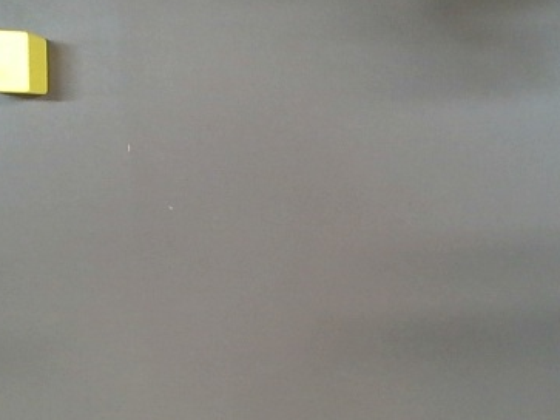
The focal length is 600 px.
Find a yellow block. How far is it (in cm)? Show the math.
Pixel: (6, 56)
Edge pixels: (9, 31), (9, 91)
Apparent span = 91 - 31 = 60 px
Physical span ≈ 4.9 cm
Distance from the camera = focal length * physical span / apparent span = 600 * 4.9 / 60 = 49.0 cm
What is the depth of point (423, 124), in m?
0.54
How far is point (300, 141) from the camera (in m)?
0.55
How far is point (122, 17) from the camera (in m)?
0.53
